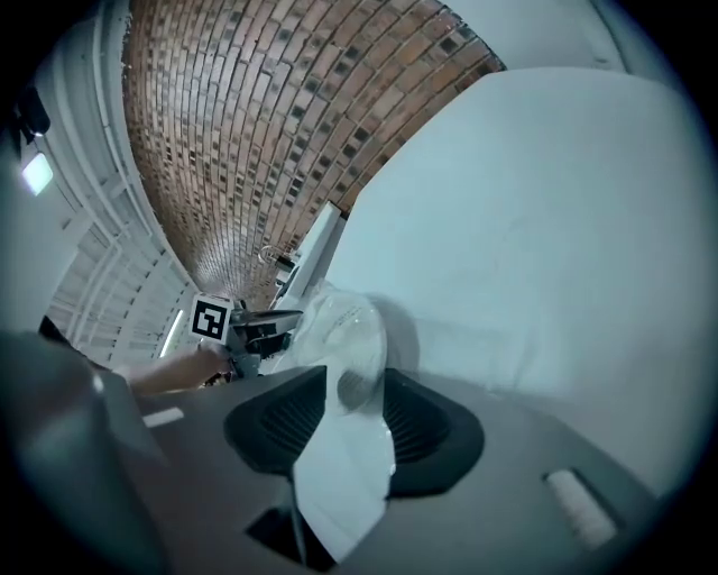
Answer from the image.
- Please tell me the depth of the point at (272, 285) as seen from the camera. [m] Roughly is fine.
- It's 1.74 m away.
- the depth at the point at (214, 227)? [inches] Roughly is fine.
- It's about 42 in away.
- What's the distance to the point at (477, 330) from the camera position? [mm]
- Close to 80 mm.
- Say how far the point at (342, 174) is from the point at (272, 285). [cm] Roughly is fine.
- About 149 cm, straight-line.
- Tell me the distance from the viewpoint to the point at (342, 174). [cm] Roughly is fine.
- Somewhere near 63 cm.
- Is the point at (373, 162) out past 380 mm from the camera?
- Yes
